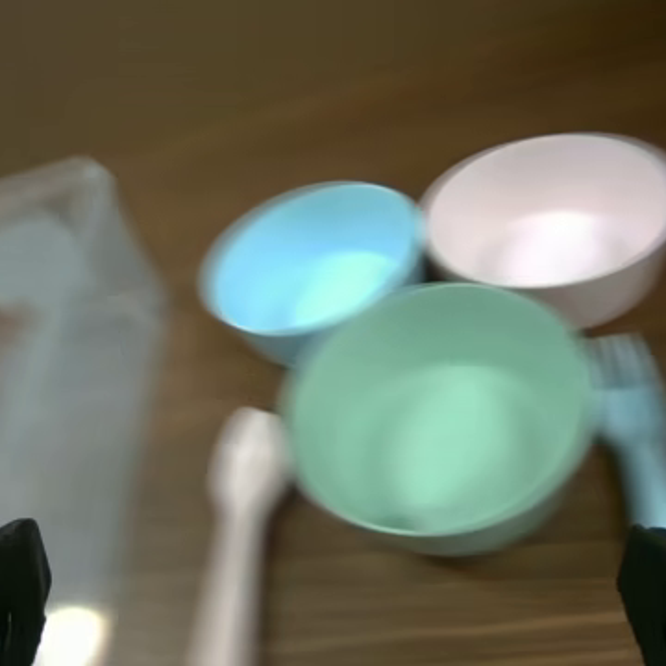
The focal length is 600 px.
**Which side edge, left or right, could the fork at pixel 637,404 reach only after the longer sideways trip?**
left

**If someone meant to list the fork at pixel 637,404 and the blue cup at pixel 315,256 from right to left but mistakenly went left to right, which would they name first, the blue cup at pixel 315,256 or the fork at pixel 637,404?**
the blue cup

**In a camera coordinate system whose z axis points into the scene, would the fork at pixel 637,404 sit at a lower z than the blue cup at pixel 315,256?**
yes

